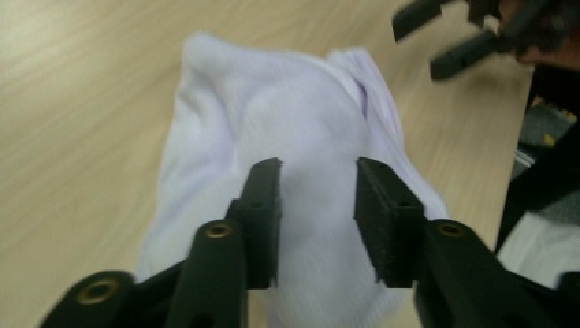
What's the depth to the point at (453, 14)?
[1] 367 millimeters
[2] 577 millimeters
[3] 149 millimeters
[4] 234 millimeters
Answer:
[1]
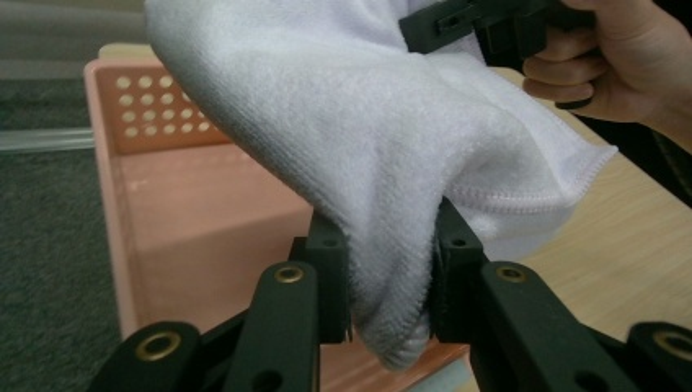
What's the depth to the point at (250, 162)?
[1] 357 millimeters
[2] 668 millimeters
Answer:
[1]
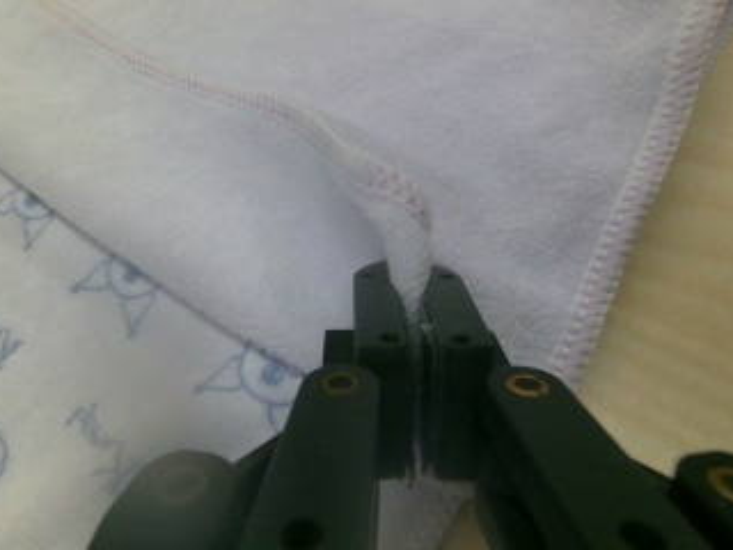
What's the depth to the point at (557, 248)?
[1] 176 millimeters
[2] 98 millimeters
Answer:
[2]
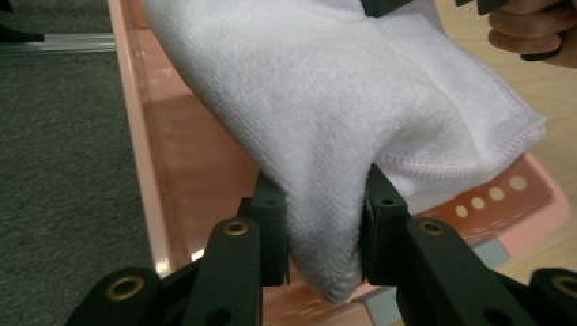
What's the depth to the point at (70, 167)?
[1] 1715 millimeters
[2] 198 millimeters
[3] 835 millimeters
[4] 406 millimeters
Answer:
[3]
